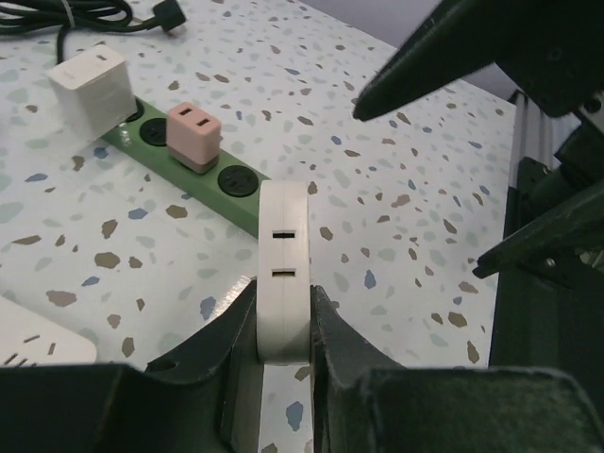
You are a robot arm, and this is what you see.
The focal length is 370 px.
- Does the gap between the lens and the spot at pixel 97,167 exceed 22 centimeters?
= yes
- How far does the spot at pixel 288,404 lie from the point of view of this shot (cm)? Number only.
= 26.1
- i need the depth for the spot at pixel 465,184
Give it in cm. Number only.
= 45.6
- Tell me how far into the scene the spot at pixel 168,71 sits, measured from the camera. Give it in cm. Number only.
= 44.1
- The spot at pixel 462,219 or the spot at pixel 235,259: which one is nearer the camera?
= spot at pixel 235,259
